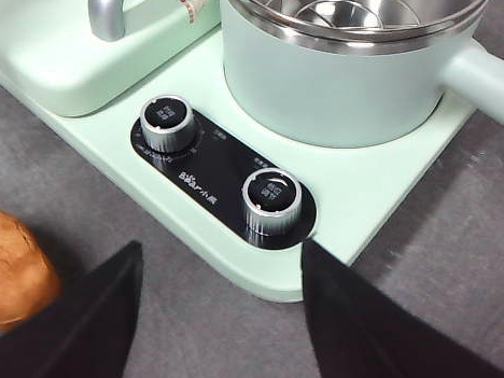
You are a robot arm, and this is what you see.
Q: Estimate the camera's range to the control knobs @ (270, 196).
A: 10.5 inches.
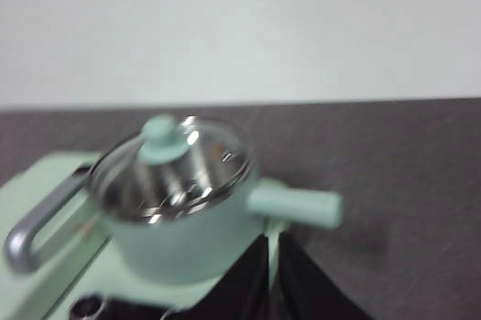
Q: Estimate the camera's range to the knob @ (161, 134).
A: 14.8 inches.
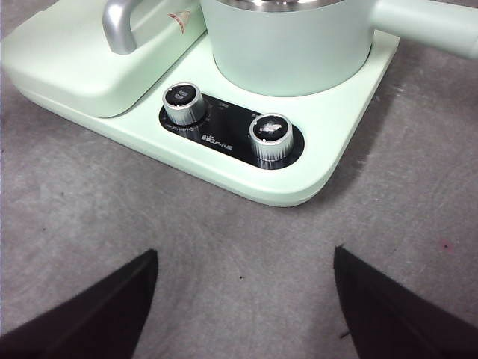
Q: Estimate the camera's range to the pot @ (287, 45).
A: 10.0 inches.
